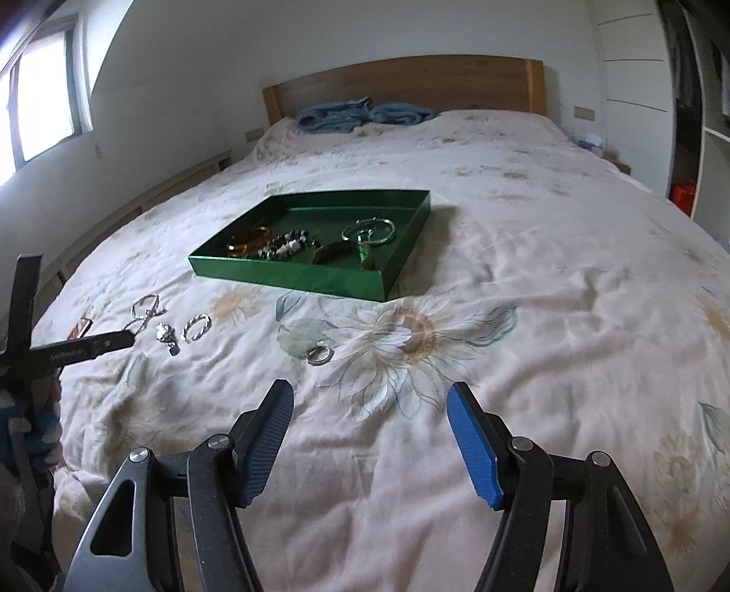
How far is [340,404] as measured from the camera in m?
0.18

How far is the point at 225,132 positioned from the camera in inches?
73.86

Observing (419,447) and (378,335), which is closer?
(419,447)

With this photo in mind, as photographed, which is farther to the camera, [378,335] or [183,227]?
[183,227]

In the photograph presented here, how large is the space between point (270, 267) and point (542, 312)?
0.887ft

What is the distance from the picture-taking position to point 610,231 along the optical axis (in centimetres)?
30.0

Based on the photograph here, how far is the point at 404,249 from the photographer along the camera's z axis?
1.018 ft

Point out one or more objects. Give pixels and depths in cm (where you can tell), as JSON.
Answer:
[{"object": "green tray", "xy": [288, 275], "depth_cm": 29.8}, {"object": "ring", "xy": [320, 354]}]

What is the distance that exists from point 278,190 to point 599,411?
2.444 ft

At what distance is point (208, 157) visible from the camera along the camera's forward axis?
5.819ft

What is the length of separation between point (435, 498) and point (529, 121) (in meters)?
1.62

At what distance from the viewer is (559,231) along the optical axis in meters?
0.31

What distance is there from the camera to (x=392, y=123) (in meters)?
1.34

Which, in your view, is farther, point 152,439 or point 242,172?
point 242,172

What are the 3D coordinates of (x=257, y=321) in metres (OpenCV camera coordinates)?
(-0.105, 0.025, 0.271)

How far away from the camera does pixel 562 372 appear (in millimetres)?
166

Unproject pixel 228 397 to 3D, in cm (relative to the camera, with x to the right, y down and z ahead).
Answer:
(-10.7, 7.8, 20.0)

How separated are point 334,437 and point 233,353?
12.7 centimetres
